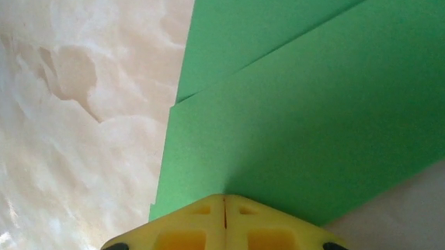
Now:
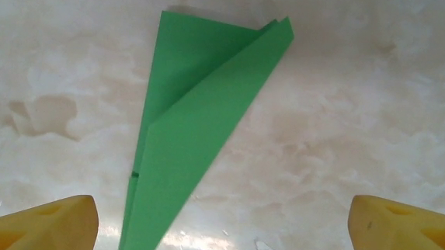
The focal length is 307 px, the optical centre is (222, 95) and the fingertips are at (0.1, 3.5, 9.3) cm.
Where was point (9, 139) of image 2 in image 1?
[44, 95]
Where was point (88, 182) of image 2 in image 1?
[111, 182]
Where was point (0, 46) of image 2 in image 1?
out of view
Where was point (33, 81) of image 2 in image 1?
[55, 22]
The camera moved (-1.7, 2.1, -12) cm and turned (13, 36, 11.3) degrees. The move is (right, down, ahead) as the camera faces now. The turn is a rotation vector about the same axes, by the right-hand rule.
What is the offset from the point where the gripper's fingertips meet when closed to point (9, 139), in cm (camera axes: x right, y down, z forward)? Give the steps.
Match in image 1: (44, 95)
Lens distortion: small
Without the rotation = (44, 95) rotated by (-13, -36, -11.3) degrees = (-491, 329)
Parallax in x = -491 - 9 = -500 px
Pixels from centre = -491 - 222 = -713 px
Depth = (focal length * move right - pixels from centre * move ahead) / parallax = (307 * (-1.7) - (-713) * (-12)) / (-500) = (-521.9 - 8556) / (-500) = -9077.9 / (-500) = 18.2 cm
Right of the camera ≈ -12.8 cm
Down from the camera ≈ 2.6 cm
Offset = (right, down, depth) - fingertips = (-12.8, 2.6, 18.2) - (0.1, 3.5, 9.3) = (-12.9, -0.9, 8.9) cm
Would closing now pinch that exact spot? no
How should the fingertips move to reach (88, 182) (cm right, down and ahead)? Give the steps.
Match in image 1: (111, 182)
Lens distortion: small
Without the rotation = (111, 182) rotated by (-13, -36, -11.3) degrees = (-229, 434)
Parallax in x = -229 - 88 = -317 px
Pixels from centre = -229 - 222 = -451 px
Depth = (focal length * move right - pixels from centre * move ahead) / parallax = (307 * (-1.7) - (-451) * (-12)) / (-317) = (-521.9 - 5412) / (-317) = -5933.9 / (-317) = 18.7 cm
Right of the camera = (x - centre x) * depth / focal length = (88 - 222) * 18.7 / 307 = -8.2 cm
Down from the camera = (y - centre y) * depth / focal length = (182 - 95) * 18.7 / 307 = 5.3 cm
Offset = (right, down, depth) - fingertips = (-8.2, 5.3, 18.7) - (0.1, 3.5, 9.3) = (-8.3, 1.8, 9.4) cm
Would closing now pinch that exact spot? no
